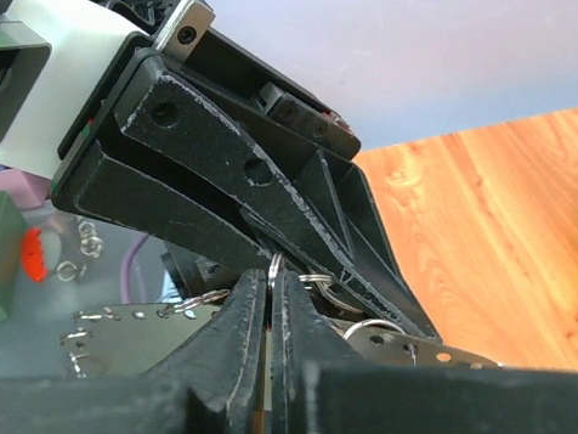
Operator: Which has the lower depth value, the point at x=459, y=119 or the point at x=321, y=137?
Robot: point at x=321, y=137
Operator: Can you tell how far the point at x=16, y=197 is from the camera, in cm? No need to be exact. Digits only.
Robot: 75
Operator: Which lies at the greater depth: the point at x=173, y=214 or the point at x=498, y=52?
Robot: point at x=498, y=52
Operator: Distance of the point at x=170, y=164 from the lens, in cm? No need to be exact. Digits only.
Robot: 16
